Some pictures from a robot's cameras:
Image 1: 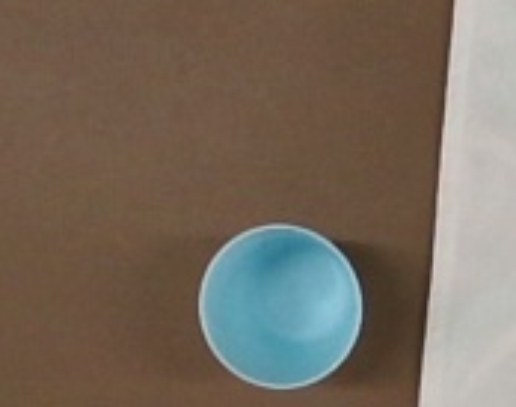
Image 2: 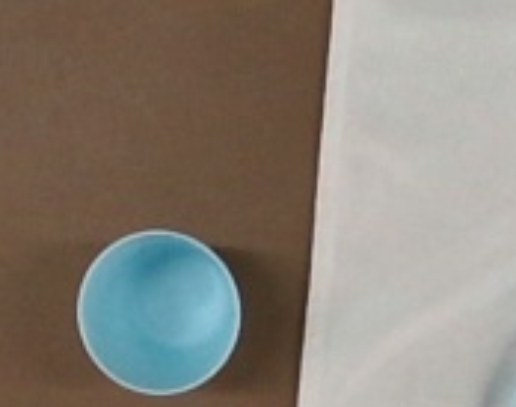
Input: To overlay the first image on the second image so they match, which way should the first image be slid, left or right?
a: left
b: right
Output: a
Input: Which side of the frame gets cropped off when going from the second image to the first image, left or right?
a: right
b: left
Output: a
